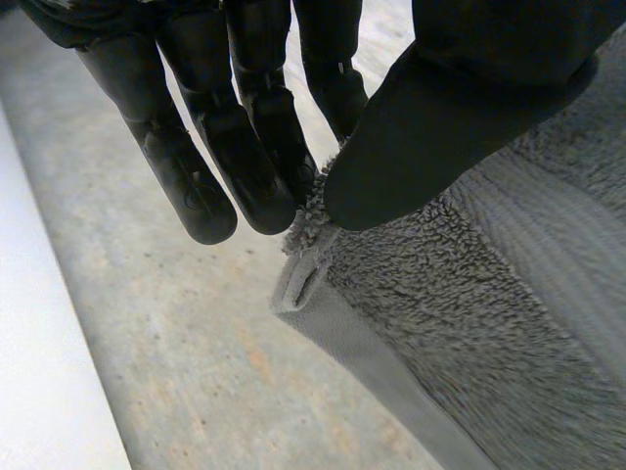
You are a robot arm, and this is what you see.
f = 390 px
What's the z-distance of the spot at (35,174) from the camera? Answer: Roughly 785 mm.
What depth would a depth sensor at the camera report for the spot at (119,217)? Answer: Roughly 703 mm.
Let me check the distance from the spot at (35,174) to the spot at (151,427). Answer: Roughly 579 mm.
What distance separates the spot at (260,294) from the camera? Answer: Roughly 595 mm.
